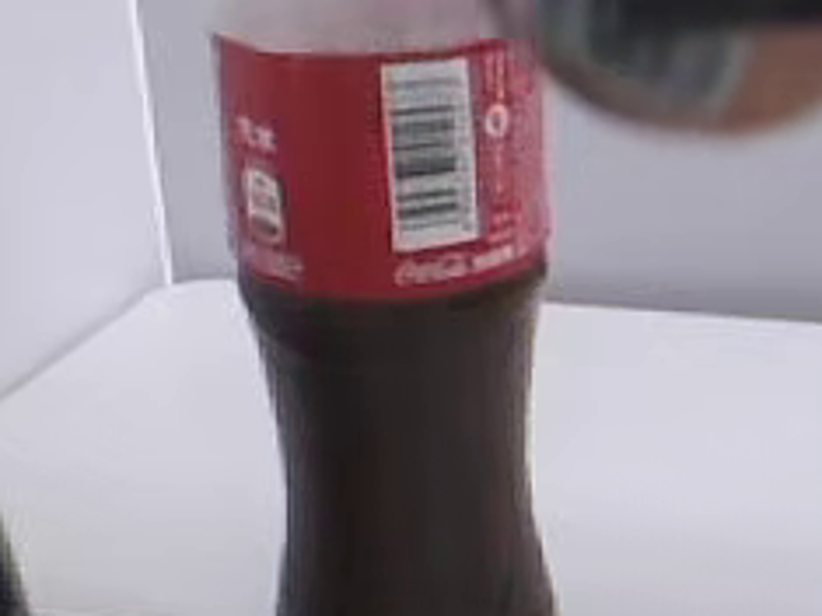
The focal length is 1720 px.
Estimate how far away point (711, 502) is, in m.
0.49
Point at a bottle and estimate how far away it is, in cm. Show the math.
Pixel: (386, 117)
Opposite edges: (243, 284), (542, 257)
Apparent span = √((542 - 243)² + (284 - 257)²) = 300 px
Actual span ≈ 5.7 cm
Distance = focal length × actual span / apparent span = 1720 × 5.7 / 300 = 32.7 cm
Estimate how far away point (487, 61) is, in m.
0.30
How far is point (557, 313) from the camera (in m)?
0.62
